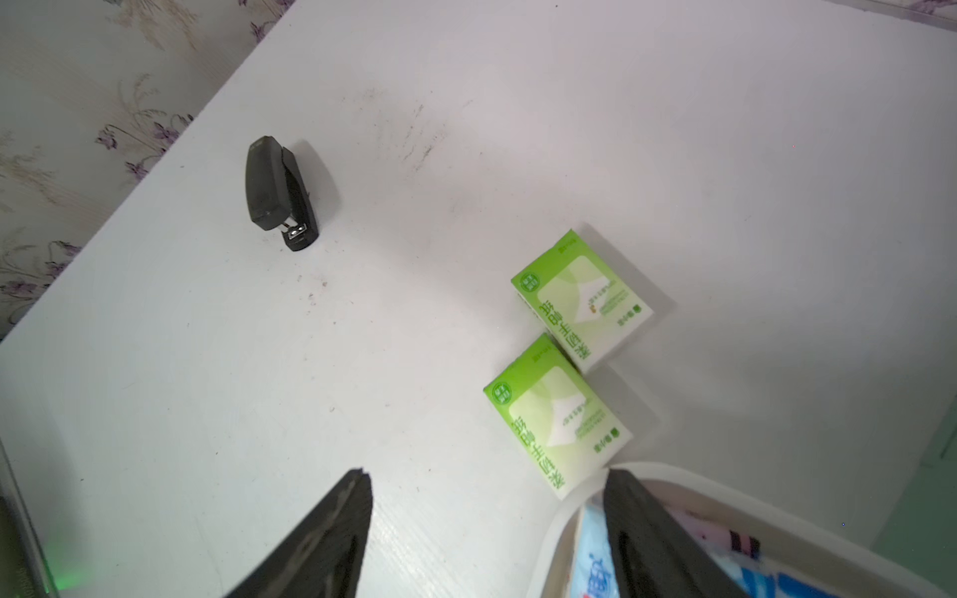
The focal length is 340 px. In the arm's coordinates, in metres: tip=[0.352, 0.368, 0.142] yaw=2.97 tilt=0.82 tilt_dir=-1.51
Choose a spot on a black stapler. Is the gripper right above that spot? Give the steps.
Black stapler: at (279, 194)
Where the gripper would land: (523, 455)
Error right in the image ≈ -0.191 m
Error up in the image ≈ 0.177 m
Image right, in the arm's axes = (cos(yaw), sin(yaw)) = (cos(2.97), sin(2.97)) = (-0.985, 0.171)
Image up, in the arm's axes = (-sin(yaw), cos(yaw)) = (-0.171, -0.985)
Move = error right × image right + error up × image up = -0.191 × (-0.985, 0.171) + 0.177 × (-0.171, -0.985) = (0.158, -0.207) m
Target = tip + move = (0.352, 0.368) + (0.158, -0.207) = (0.510, 0.161) m
Length of the move = √(0.158² + (-0.207)²) = 0.260 m
Lined up (within 0.02 m)? 0.260 ≥ 0.02, so no
